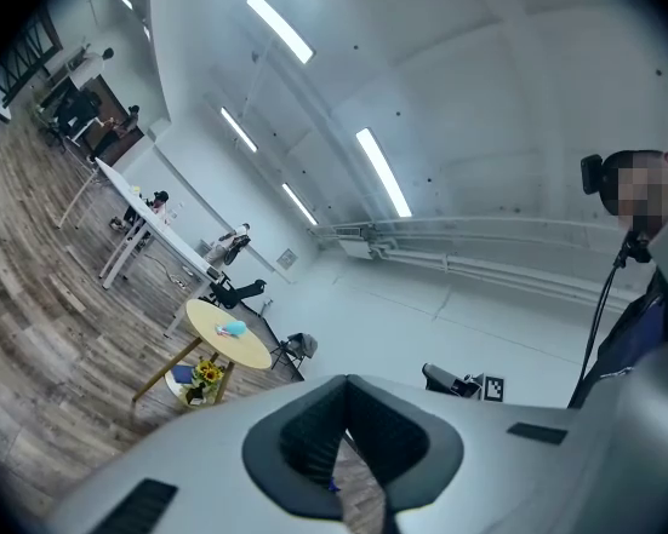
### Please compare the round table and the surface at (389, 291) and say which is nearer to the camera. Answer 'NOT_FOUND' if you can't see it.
The round table

